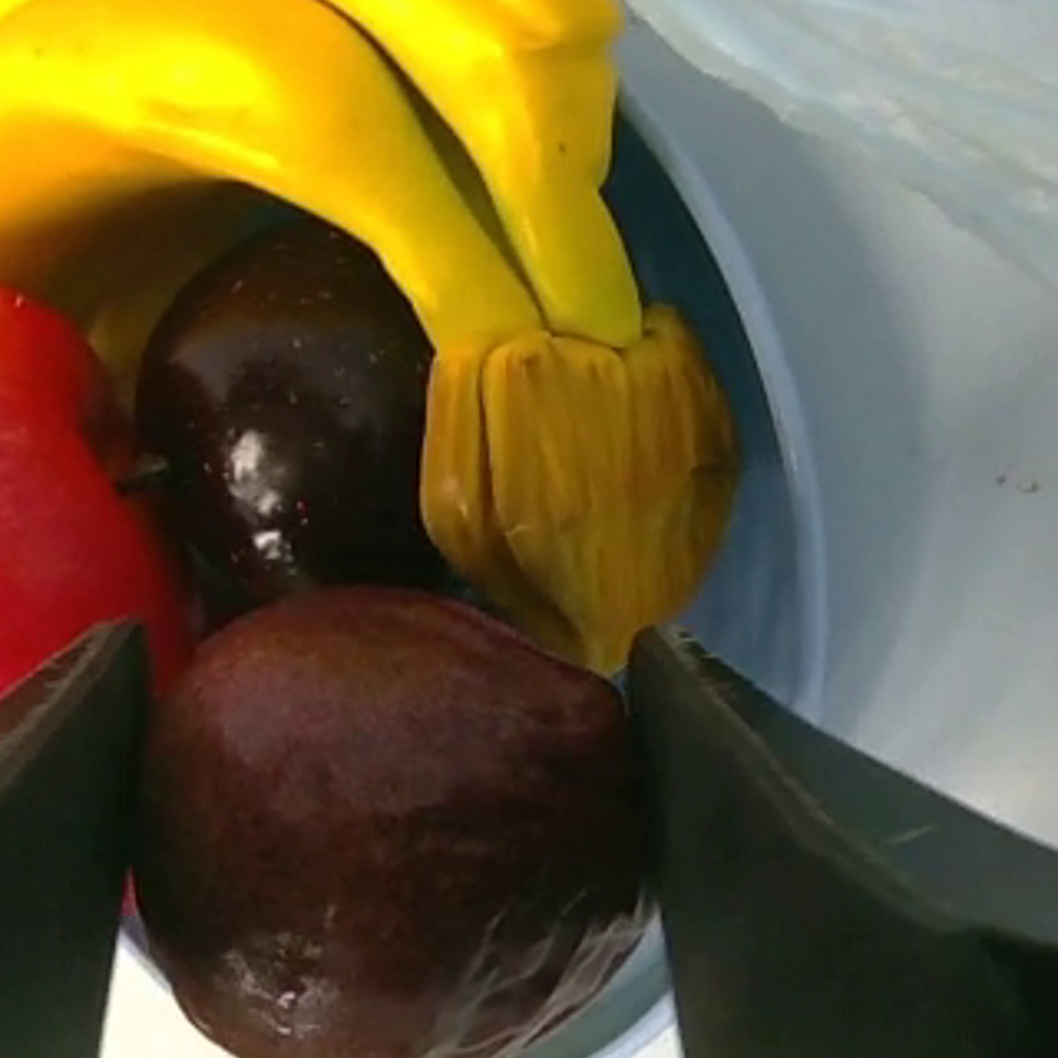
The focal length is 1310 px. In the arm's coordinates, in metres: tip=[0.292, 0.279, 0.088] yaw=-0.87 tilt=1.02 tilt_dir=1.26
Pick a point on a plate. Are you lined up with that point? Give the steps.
Plate: pixel (752, 461)
Spot straight below the gripper: (378, 624)
Error right in the picture ≈ 0.020 m
Error up in the picture ≈ 0.016 m
Picture right, in the arm's axes = (cos(yaw), sin(yaw)) = (cos(-0.87), sin(-0.87)) = (0.645, -0.764)
Picture up, in the arm's axes = (-sin(yaw), cos(yaw)) = (0.764, 0.645)
Move = error right · picture right + error up · picture up = 0.020 · (0.645, -0.764) + 0.016 · (0.764, 0.645) = (0.025, -0.005) m
Goal = tip + move = (0.292, 0.279) + (0.025, -0.005) = (0.317, 0.274) m
Length of the move = √(0.025² + (-0.005)²) = 0.025 m
Lined up (within 0.02 m)? 0.025 ≥ 0.02, so no
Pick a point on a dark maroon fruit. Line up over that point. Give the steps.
Dark maroon fruit: pixel (388, 841)
Spot straight below the gripper: (378, 624)
Error right in the picture ≈ 0.023 m
Error up in the picture ≈ -0.013 m
Picture right, in the arm's axes = (cos(yaw), sin(yaw)) = (cos(-0.87), sin(-0.87)) = (0.645, -0.764)
Picture up, in the arm's axes = (-sin(yaw), cos(yaw)) = (0.764, 0.645)
Move = error right · picture right + error up · picture up = 0.023 · (0.645, -0.764) + (-0.013) · (0.764, 0.645) = (0.005, -0.026) m
Goal = tip + move = (0.292, 0.279) + (0.005, -0.026) = (0.297, 0.253) m
Length of the move = √(0.005² + (-0.026)²) = 0.026 m
Lined up before moving (within 0.02 m)? 0.026 ≥ 0.02, so no
